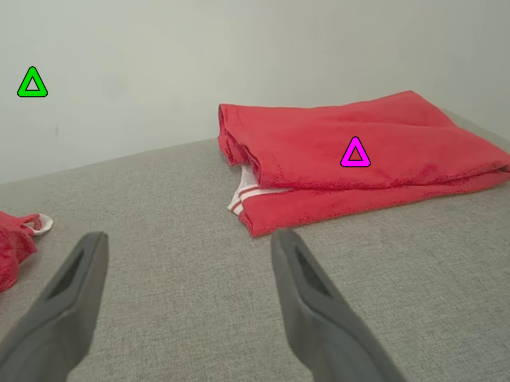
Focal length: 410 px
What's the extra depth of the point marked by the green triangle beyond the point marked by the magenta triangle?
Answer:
approximately 8.5 inches
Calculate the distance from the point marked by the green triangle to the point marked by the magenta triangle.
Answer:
approximately 18.2 inches
